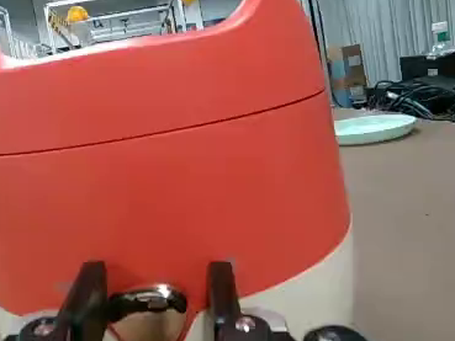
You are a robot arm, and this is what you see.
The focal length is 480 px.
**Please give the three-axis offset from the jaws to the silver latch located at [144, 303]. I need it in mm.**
left 5 mm, down 5 mm, back 4 mm

